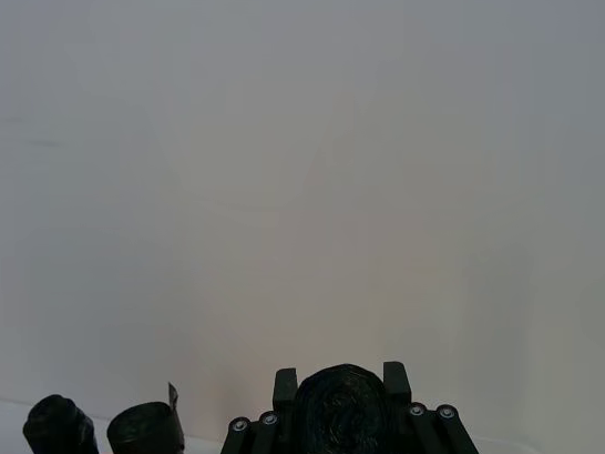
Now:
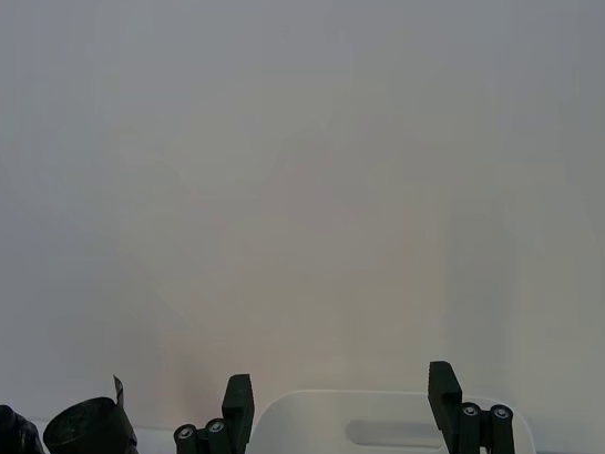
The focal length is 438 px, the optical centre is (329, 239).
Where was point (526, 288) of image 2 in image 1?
[569, 339]
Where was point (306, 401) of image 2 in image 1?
hidden
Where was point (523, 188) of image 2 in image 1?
[575, 245]
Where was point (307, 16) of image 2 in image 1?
[388, 72]
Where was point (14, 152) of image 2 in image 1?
[100, 167]
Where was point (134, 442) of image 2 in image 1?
[183, 447]
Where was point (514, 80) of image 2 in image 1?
[577, 146]
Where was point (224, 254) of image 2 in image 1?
[280, 278]
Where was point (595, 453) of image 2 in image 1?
out of view
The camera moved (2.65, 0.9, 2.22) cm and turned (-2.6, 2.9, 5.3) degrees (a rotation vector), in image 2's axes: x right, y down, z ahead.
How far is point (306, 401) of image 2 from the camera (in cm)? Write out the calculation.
Match in image 1: hidden, so can't triangulate
Depth ≈ 35.8 cm
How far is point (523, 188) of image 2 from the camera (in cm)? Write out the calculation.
Match in image 1: (575, 245)
Lens distortion: small
With the camera's turn undone = (575, 245) rotated by (2.6, -2.9, -5.3) degrees = (546, 204)
Disparity in x = 546 - 523 = 23 px
Pixels from centre = 546 - 329 = 217 px
Depth = (focal length × move right - pixels from centre × move ahead) / disparity = (438 × 2.65 - 217 × 2.22) / 23 = (1160.7 - 481.74) / 23 = 678.96 / 23 = 29.5 cm
